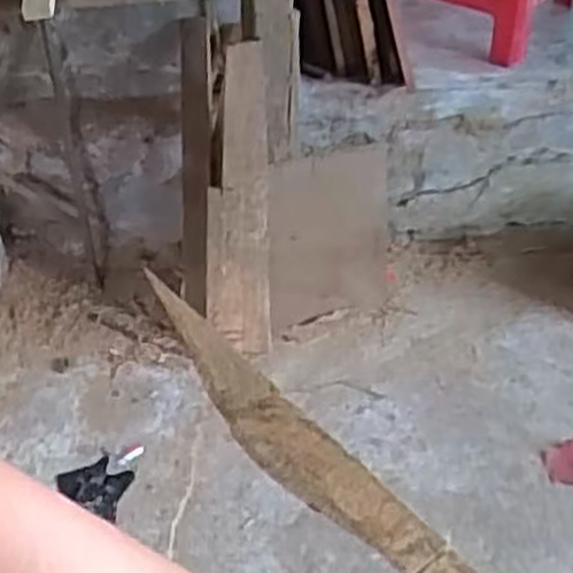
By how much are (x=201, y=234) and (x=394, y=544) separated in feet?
3.821

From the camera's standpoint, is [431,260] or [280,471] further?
[431,260]

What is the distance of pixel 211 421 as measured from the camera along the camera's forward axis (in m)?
1.504

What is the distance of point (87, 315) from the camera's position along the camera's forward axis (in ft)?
5.442

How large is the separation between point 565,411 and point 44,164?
1011 mm

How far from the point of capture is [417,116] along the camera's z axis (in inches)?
64.13

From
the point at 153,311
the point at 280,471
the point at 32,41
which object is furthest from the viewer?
the point at 153,311

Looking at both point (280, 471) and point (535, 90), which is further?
point (535, 90)

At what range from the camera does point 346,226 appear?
1579 millimetres

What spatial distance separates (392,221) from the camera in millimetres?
1803

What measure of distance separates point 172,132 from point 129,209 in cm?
21.8

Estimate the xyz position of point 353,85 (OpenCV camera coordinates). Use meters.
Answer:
(0.118, -0.356, 1.568)

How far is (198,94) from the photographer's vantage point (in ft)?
5.334

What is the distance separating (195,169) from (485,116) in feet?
1.774

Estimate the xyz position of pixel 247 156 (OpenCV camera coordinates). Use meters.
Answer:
(-0.064, -0.213, 1.448)

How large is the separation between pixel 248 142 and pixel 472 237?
56.6 centimetres

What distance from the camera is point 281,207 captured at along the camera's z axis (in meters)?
1.561

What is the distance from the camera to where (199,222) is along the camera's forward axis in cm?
152.5

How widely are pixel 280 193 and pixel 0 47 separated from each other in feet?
1.855

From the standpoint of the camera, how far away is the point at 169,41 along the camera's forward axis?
1552mm

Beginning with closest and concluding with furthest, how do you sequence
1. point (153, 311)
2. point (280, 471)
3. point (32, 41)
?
1. point (280, 471)
2. point (32, 41)
3. point (153, 311)

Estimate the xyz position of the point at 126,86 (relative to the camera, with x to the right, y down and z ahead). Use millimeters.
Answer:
(-295, -371, 1605)

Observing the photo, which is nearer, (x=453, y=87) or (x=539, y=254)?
(x=453, y=87)
